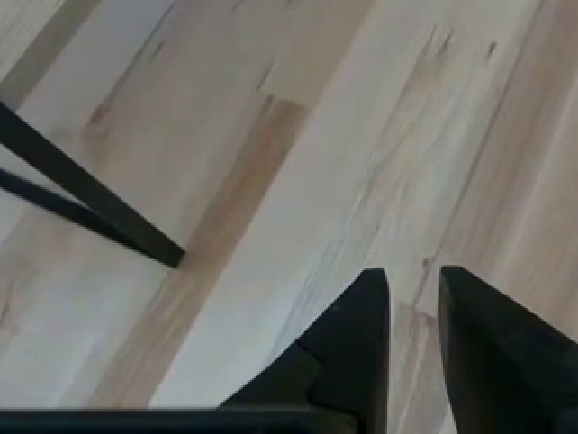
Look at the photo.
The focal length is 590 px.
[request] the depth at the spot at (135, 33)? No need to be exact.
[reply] 40 centimeters
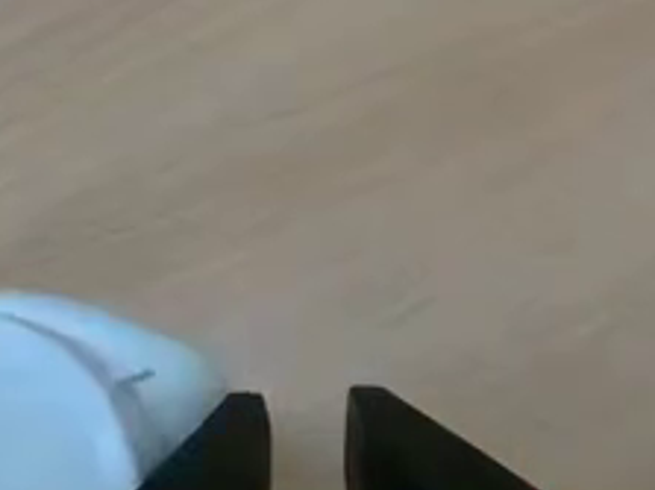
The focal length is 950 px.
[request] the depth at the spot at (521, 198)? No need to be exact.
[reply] 17 centimeters
